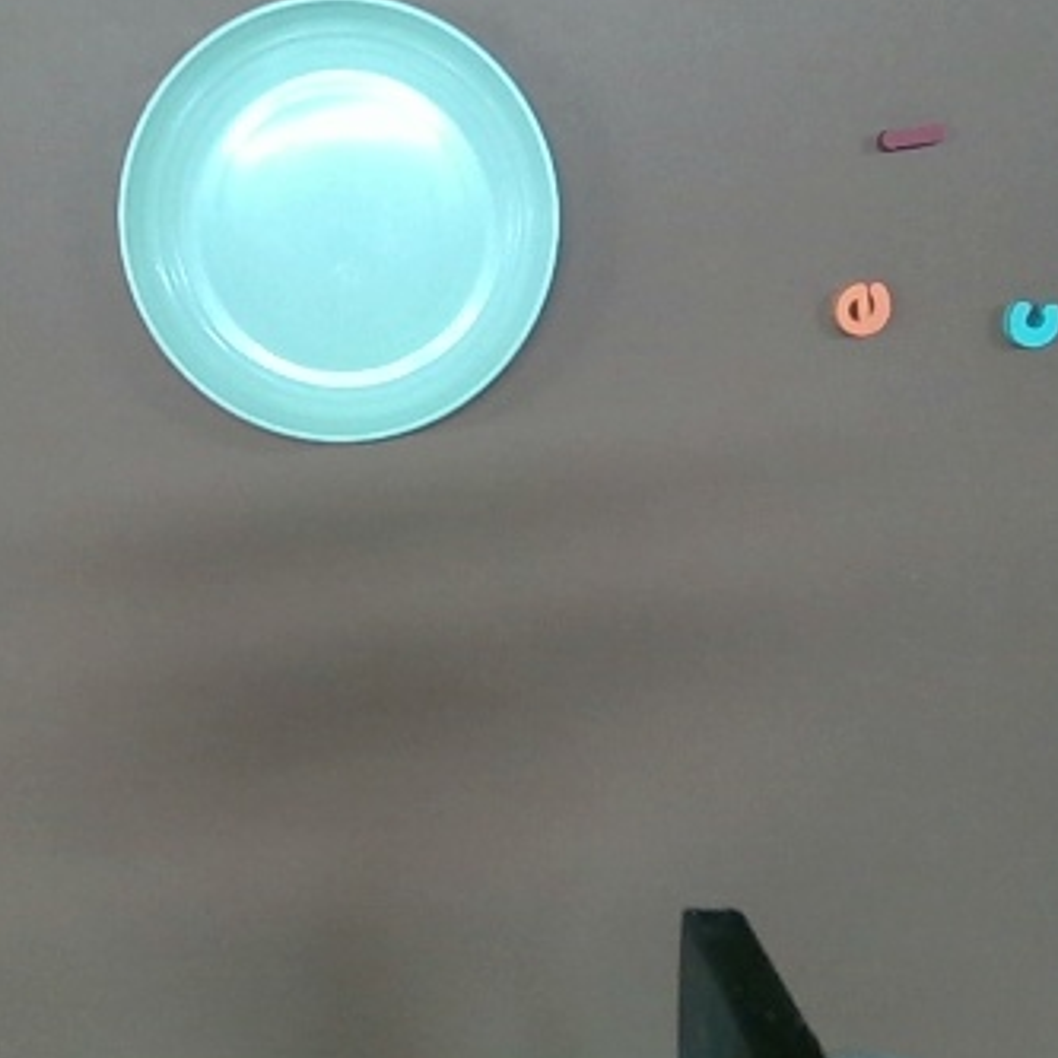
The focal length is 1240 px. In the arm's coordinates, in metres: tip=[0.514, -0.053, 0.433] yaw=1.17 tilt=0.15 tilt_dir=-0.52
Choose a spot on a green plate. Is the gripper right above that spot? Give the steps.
Green plate: at (341, 179)
Going straight down, the gripper lands at: (390, 389)
Offset right in the image ≈ -0.020 m
Offset up in the image ≈ 0.097 m
Image right, in the arm's axes = (cos(yaw), sin(yaw)) = (cos(1.17), sin(1.17)) = (0.390, 0.921)
Image up, in the arm's axes = (-sin(yaw), cos(yaw)) = (-0.921, 0.390)
Move = offset right × image right + offset up × image up = -0.020 × (0.390, 0.921) + 0.097 × (-0.921, 0.390) = (-0.097, 0.019) m
New position = tip + move = (0.514, -0.053) + (-0.097, 0.019) = (0.417, -0.034) m
Distance to move = √((-0.097)² + 0.019²) = 0.099 m
Lined up (within 0.02 m)? 0.099 ≥ 0.02, so no
